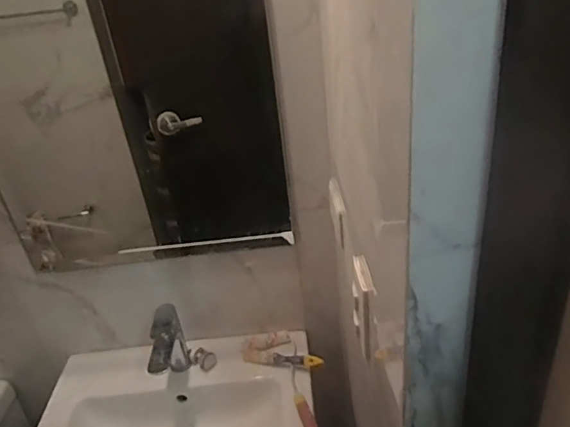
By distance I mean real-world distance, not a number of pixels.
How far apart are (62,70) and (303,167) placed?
162.2cm

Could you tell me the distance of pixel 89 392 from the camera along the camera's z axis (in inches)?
43.14

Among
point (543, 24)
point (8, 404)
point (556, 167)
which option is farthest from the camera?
point (8, 404)

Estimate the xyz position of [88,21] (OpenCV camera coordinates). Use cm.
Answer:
(-81.1, -79.3, 206.0)

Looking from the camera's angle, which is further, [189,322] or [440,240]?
[189,322]

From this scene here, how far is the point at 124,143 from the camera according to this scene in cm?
250.7

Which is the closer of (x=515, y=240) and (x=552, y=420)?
(x=515, y=240)

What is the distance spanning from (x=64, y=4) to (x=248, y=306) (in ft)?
5.13

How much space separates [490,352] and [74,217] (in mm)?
2445

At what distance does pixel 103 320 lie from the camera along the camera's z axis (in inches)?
44.83

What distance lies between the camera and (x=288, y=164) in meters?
0.96

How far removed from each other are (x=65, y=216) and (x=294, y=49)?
1988mm

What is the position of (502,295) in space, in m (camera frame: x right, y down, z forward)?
(0.162, 0.061, 0.372)

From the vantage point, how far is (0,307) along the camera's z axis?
1299 millimetres

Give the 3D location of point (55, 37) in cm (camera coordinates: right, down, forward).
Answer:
(-94.1, -72.2, 204.8)

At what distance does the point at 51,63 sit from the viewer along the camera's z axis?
2.10 metres

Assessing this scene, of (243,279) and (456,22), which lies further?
(243,279)

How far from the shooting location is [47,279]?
1.05 m

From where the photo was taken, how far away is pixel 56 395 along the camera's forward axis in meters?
1.06

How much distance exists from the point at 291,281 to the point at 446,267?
0.74m

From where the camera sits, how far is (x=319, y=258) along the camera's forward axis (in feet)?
3.39

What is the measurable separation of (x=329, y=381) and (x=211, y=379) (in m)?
0.28

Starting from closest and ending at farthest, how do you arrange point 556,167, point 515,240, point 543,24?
point 543,24
point 556,167
point 515,240
